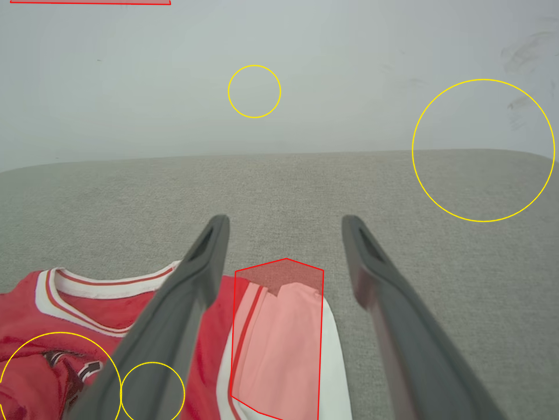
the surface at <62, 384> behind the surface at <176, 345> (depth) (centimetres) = 12.4
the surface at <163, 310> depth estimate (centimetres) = 7.0
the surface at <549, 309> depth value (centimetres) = 21.9
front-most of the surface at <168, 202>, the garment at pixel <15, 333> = garment at pixel <15, 333>
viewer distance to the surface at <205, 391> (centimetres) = 20.0
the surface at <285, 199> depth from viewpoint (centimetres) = 35.9
